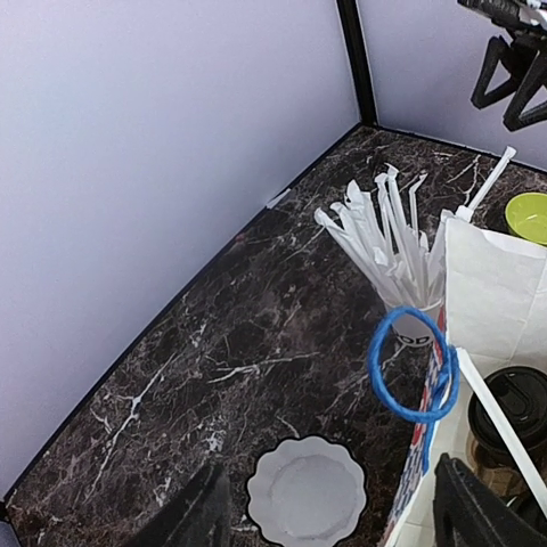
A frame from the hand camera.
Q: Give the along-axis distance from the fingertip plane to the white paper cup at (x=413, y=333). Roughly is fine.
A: Approx. 343 millimetres
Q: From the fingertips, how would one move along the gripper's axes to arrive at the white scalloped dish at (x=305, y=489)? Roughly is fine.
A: 24 millimetres to the left, then 306 millimetres down, then 209 millimetres forward
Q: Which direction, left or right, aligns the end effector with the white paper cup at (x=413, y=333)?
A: Right
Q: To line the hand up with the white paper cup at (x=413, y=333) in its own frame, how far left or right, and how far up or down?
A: 107 millimetres to the right, then 172 millimetres down
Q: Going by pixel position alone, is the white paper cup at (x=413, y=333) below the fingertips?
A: No
